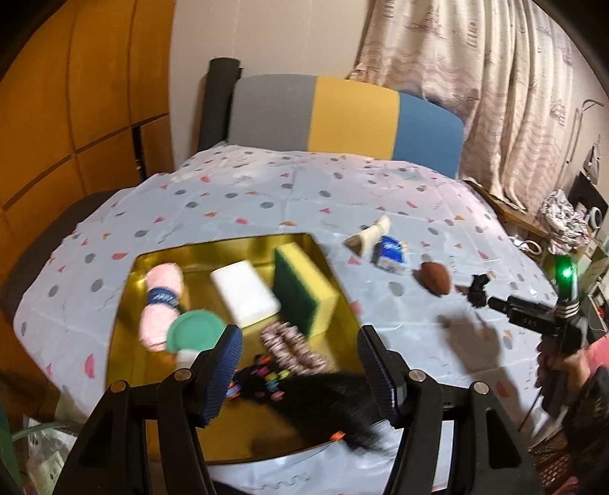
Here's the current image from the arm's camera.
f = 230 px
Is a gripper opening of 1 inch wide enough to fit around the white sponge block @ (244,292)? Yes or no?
no
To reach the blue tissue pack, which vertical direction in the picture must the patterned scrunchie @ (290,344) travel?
up
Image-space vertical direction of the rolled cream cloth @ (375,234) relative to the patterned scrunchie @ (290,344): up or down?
up
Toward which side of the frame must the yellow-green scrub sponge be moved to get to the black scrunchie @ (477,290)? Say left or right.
right
